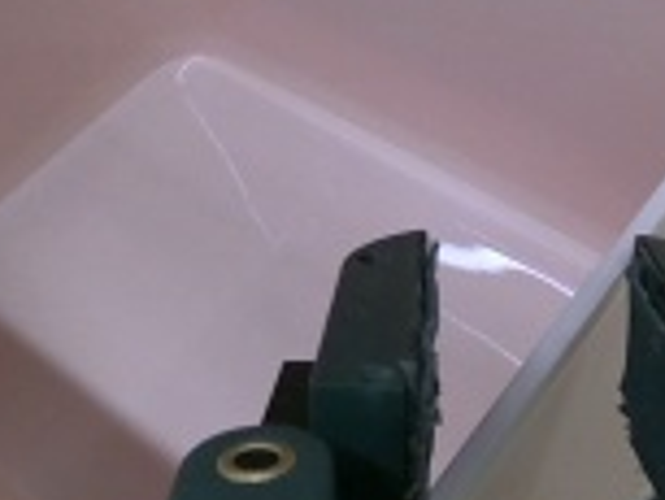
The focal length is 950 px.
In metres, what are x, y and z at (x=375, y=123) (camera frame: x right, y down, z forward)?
(0.013, -0.037, 0.280)

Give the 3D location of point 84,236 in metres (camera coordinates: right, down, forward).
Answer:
(-0.071, -0.004, 0.285)

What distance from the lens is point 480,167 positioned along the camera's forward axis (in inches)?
10.15

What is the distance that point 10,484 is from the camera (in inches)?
9.70

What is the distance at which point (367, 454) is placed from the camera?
75 mm

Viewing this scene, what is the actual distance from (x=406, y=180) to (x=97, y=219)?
92 mm

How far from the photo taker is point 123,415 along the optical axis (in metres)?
0.25

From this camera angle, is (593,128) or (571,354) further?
(593,128)

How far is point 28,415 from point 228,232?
7.1cm

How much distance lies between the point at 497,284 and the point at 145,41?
0.14m

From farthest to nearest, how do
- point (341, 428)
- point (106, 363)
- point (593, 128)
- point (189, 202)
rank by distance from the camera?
point (189, 202) > point (106, 363) > point (593, 128) > point (341, 428)

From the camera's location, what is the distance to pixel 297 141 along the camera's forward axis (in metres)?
0.29

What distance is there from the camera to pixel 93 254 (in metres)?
0.28

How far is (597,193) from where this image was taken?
23.1 centimetres

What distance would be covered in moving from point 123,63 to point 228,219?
68 mm

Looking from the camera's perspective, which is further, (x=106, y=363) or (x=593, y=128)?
(x=106, y=363)

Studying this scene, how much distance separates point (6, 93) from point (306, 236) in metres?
0.10

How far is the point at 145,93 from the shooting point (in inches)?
12.23

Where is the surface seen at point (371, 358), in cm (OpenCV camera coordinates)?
(0.3, 0.9, 7.7)

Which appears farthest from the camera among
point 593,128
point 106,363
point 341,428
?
point 106,363

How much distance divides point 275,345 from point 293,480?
0.18m

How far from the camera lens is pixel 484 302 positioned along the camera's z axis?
24.4 centimetres

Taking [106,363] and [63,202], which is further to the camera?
[63,202]
